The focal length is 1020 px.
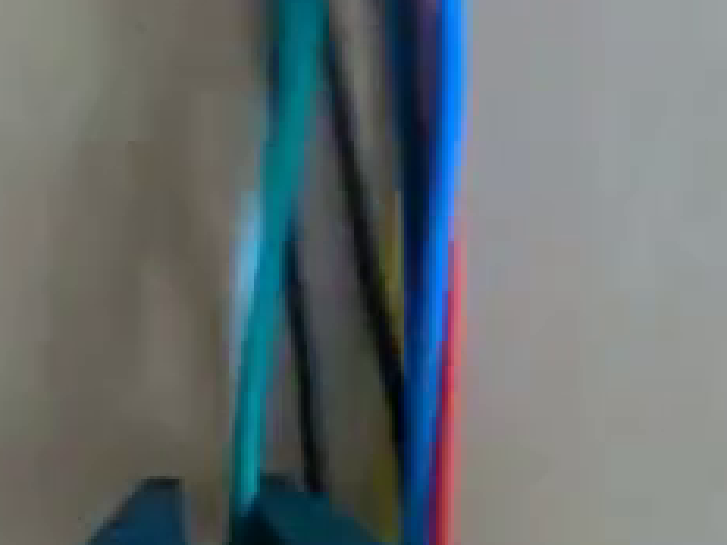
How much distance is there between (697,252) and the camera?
122mm

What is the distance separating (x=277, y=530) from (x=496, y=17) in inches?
2.38

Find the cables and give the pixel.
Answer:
(424, 170)

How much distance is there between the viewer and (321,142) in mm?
114

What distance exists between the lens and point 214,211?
0.367ft

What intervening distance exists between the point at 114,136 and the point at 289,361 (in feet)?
0.105

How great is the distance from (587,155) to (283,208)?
0.108ft

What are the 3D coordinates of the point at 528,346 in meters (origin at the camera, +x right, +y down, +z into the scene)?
(0.017, 0.008, 0.119)

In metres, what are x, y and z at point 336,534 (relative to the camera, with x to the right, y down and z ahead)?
(-0.002, 0.023, 0.089)

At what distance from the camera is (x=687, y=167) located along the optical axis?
4.76 inches

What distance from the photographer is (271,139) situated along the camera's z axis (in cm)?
11.3

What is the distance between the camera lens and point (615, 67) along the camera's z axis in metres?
0.119

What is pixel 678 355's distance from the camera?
122mm

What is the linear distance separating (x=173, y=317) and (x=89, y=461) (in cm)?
1.9

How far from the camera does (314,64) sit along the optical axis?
0.371ft
